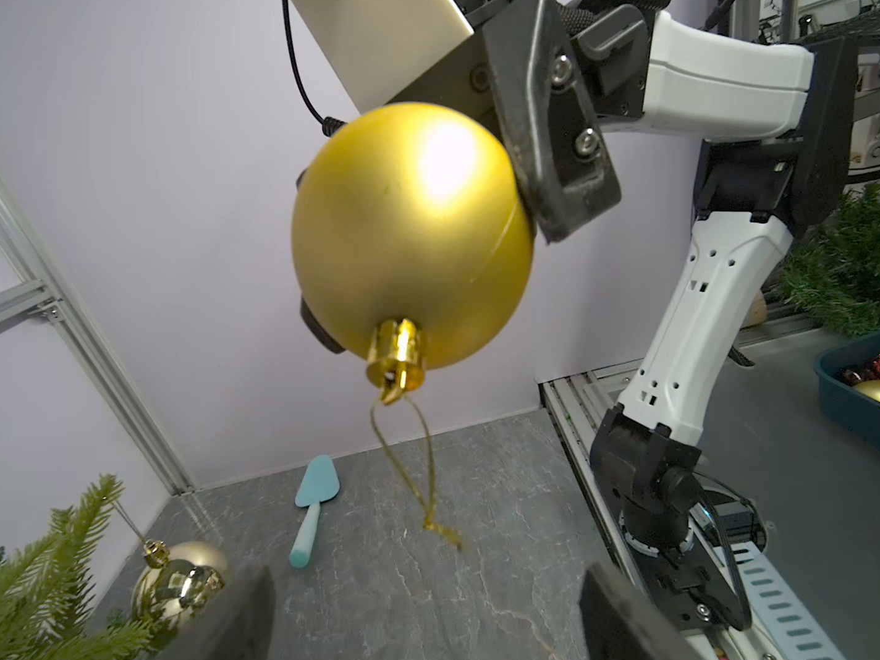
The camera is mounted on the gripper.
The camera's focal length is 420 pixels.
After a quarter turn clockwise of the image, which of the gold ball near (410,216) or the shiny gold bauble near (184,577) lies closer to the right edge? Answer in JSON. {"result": "the gold ball"}
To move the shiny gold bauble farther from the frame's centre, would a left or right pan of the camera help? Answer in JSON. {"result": "right"}
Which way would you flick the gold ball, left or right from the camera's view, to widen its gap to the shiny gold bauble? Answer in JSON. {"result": "right"}
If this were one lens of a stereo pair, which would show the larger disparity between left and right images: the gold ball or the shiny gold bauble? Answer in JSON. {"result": "the gold ball"}
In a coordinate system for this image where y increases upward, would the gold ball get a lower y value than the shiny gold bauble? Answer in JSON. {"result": "no"}
